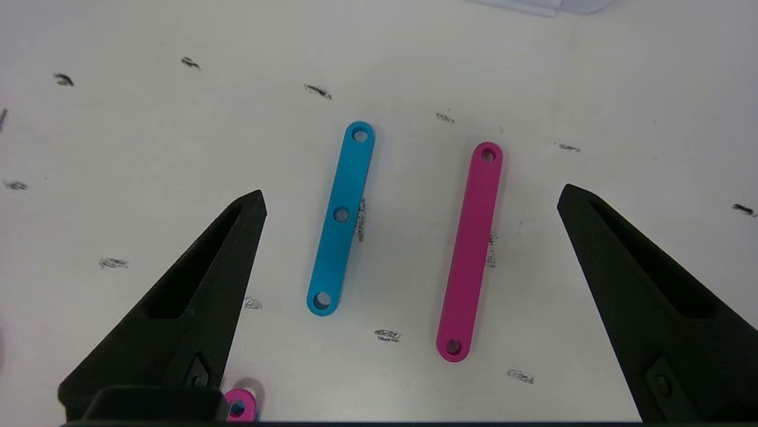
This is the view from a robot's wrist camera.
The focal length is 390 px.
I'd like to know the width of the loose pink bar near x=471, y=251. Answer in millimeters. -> Best guess: 20 mm.
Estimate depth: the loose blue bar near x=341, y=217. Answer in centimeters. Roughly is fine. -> I'd say 23 cm.
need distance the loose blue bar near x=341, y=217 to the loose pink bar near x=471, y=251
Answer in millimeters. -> About 78 mm, straight-line.
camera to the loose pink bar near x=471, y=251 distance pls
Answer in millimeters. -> Looks like 220 mm.
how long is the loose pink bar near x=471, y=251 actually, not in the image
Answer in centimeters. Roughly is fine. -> 13 cm or so.
